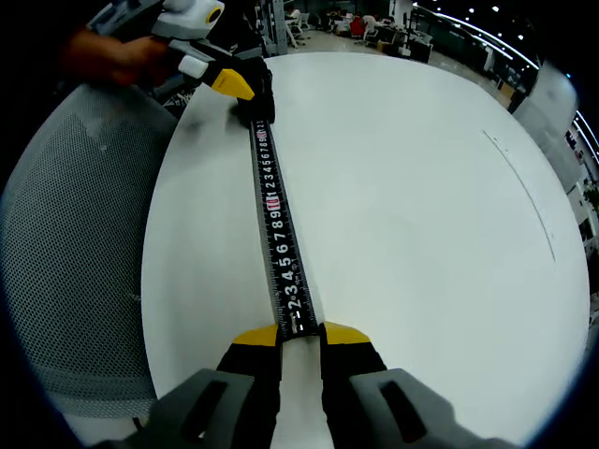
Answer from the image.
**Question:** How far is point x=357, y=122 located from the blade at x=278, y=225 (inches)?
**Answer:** About 7 in

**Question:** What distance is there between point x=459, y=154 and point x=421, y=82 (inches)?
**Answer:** About 12 in

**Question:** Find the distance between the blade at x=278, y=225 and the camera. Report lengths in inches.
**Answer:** About 6 in

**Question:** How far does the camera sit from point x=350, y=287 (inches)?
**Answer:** About 5 in

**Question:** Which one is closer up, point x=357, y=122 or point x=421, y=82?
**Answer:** Point x=357, y=122

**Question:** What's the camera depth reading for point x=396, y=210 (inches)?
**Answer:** About 6 in

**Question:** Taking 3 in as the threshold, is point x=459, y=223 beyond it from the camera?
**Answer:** Yes

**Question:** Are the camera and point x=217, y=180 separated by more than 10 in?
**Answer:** No

